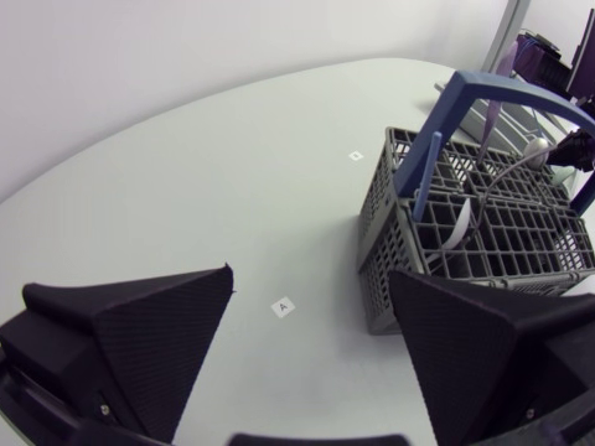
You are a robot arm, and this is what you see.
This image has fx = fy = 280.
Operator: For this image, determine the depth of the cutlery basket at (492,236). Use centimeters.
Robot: Depth: 16.4cm.
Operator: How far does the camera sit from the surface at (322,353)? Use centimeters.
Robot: 22.5cm or so.
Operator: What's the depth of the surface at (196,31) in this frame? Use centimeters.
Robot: I'd estimate 35.2cm.
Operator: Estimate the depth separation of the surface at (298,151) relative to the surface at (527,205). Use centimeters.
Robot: Depth difference is 19.2cm.
